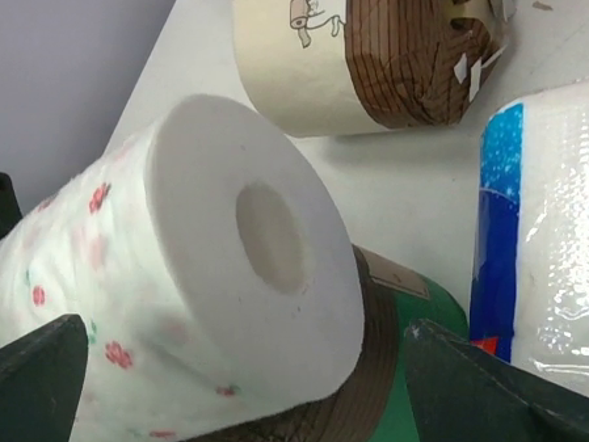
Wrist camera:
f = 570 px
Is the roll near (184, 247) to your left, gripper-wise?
yes
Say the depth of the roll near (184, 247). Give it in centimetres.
about 15 cm
